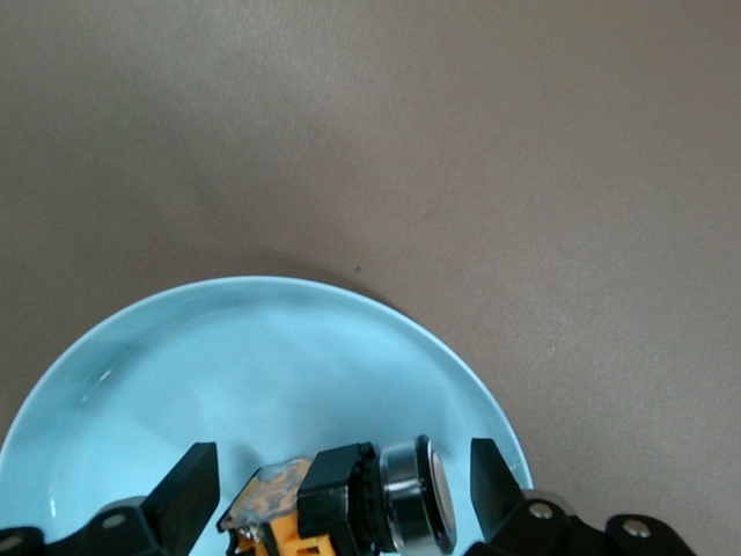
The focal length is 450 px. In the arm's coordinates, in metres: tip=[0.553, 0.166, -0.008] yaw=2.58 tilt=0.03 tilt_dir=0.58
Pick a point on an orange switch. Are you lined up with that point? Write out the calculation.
Orange switch: pixel (337, 502)
Spot straight below the gripper: (346, 452)
Gap right in the image ≈ -0.001 m
Gap up in the image ≈ 0.001 m
Image right, in the arm's axes = (cos(yaw), sin(yaw)) = (cos(2.58), sin(2.58)) = (-0.846, 0.533)
Image up, in the arm's axes = (-sin(yaw), cos(yaw)) = (-0.533, -0.846)
Move = gap right × image right + gap up × image up = -0.001 × (-0.846, 0.533) + 0.001 × (-0.533, -0.846) = (0.000, -0.001) m
Target = tip + move = (0.553, 0.166) + (0.000, -0.001) = (0.553, 0.165) m
Distance to move = √(0.000² + (-0.001)²) = 0.001 m
Lined up (within 0.02 m)? 0.001 < 0.02, so yes
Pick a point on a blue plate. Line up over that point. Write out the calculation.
Blue plate: pixel (256, 360)
Spot straight below the gripper: (346, 452)
Gap right in the image ≈ -0.032 m
Gap up in the image ≈ 0.034 m
Image right, in the arm's axes = (cos(yaw), sin(yaw)) = (cos(2.58), sin(2.58)) = (-0.846, 0.533)
Image up, in the arm's axes = (-sin(yaw), cos(yaw)) = (-0.533, -0.846)
Move = gap right × image right + gap up × image up = -0.032 × (-0.846, 0.533) + 0.034 × (-0.533, -0.846) = (0.009, -0.046) m
Target = tip + move = (0.553, 0.166) + (0.009, -0.046) = (0.562, 0.120) m
Distance to move = √(0.009² + (-0.046)²) = 0.047 m
Lined up to begin with (within 0.02 m)? 0.047 ≥ 0.02, so no
